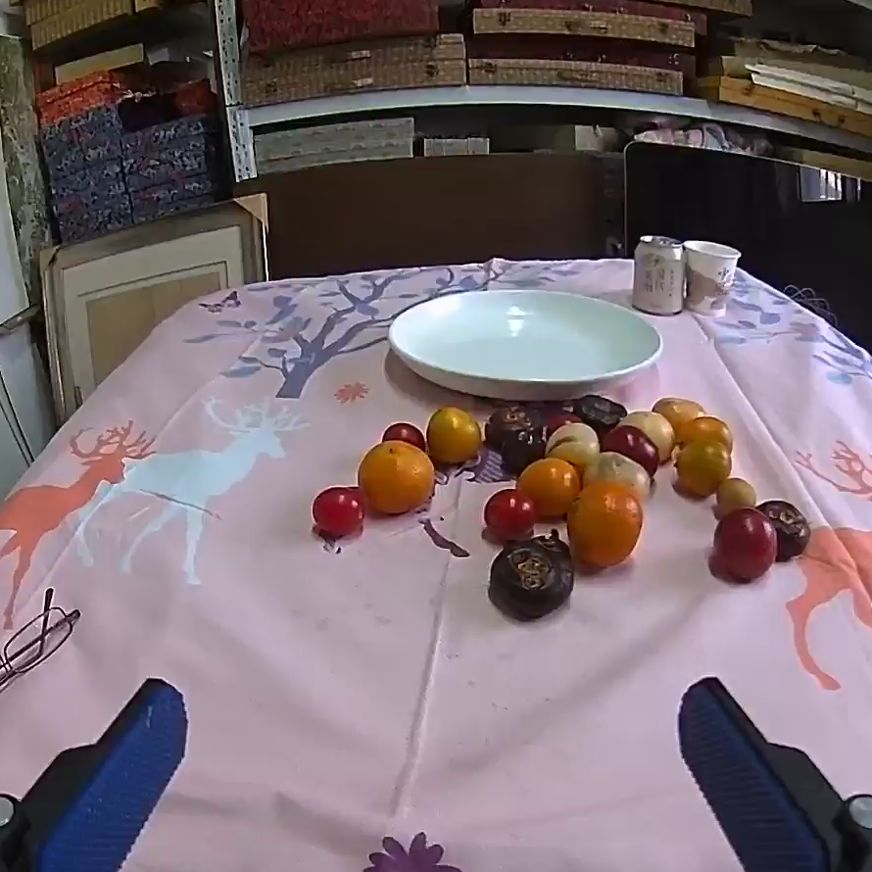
Prompt: If this photo were turned upside down, would the paper cup show up to the left or right of the red tomato at (339, 507)?
A) left
B) right
Response: A)

Prompt: Sliding the red tomato at (339, 507) toward the paper cup? Push it right or left, as the camera sees it?
A) right
B) left
Response: A)

Prompt: Applying a synthetic depth-of-field filter focused right near the lens, which would lose less detail, the large orange at (393, 471) or the paper cup?
A) the paper cup
B) the large orange
Response: B)

Prompt: At a constant speed, which of the paper cup or the red tomato at (339, 507) would the camera reach sooner if heading straight for it?
A) the red tomato
B) the paper cup
Response: A)

Prompt: With a gradient filter shading the upper part of the frame, which of the red tomato at (339, 507) or the paper cup receives heavier shading?
A) the paper cup
B) the red tomato
Response: A)

